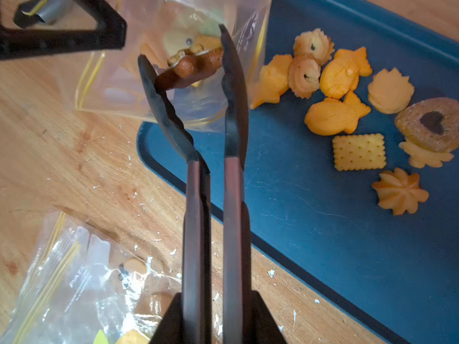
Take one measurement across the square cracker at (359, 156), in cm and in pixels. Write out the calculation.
True size: about 3.3 cm
Edges: (358, 135), (360, 169)
Size in pixels = sqrt((360 - 358)^2 + (169 - 135)^2) = 34 px
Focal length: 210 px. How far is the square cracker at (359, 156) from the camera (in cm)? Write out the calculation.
Distance = focal length * true size / size in pixels = 210 * 3.3 / 34 = 20.4 cm
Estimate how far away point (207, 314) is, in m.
0.073
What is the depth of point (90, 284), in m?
0.223
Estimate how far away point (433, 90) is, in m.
0.220
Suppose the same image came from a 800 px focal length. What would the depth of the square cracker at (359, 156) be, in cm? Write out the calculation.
Distance = focal length * true size / size in pixels = 800 * 3.3 / 34 = 77.6 cm
